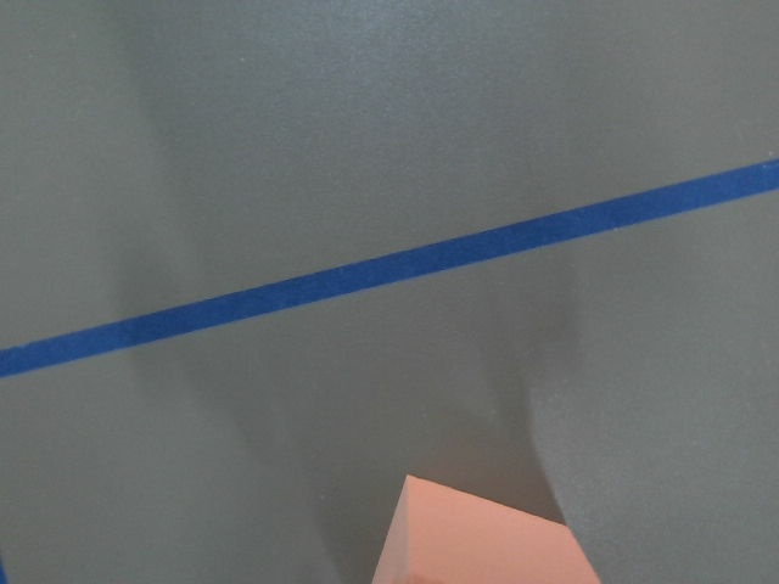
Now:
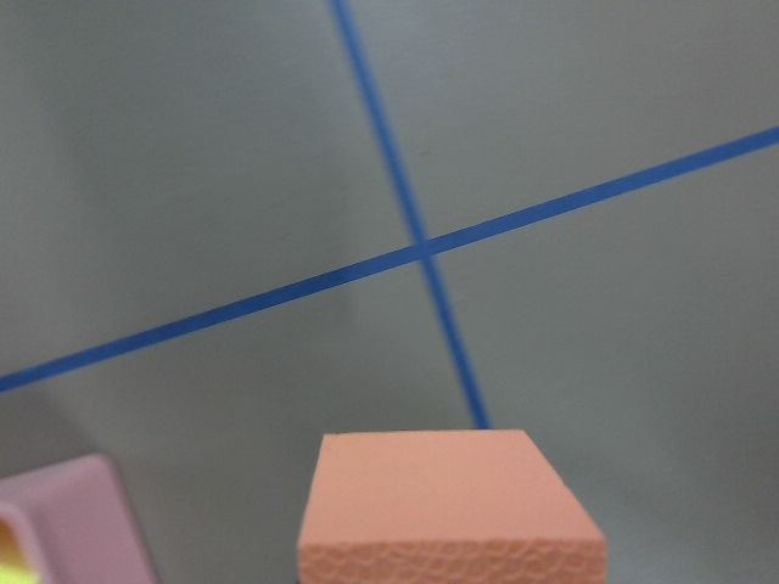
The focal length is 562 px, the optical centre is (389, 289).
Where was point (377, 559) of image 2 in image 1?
out of view
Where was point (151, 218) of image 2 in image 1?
out of view
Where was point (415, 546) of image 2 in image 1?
out of view
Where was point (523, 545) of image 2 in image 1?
out of view
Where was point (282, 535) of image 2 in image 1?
out of view
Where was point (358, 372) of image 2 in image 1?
out of view
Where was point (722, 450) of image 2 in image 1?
out of view
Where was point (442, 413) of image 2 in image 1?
out of view
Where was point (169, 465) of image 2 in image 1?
out of view
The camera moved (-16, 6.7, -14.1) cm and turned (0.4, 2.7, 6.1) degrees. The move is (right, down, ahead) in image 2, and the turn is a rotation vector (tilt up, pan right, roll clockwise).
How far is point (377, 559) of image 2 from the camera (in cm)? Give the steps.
Same point in image 1: out of view, so can't triangulate
Depth ≈ 10.8 cm
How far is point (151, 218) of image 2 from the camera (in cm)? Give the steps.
Same point in image 1: out of view, so can't triangulate
Depth ≈ 33.3 cm
